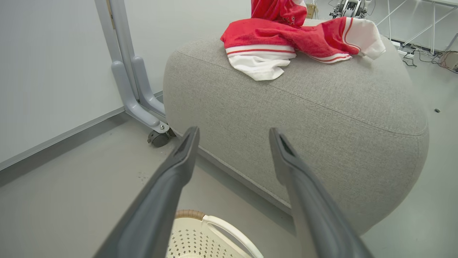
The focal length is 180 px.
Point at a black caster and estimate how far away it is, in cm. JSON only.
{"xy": [158, 139], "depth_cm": 56.4}
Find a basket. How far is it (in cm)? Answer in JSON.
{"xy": [198, 241], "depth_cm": 31.1}
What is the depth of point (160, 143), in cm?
57.5
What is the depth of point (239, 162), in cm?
37.7
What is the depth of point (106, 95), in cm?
55.0
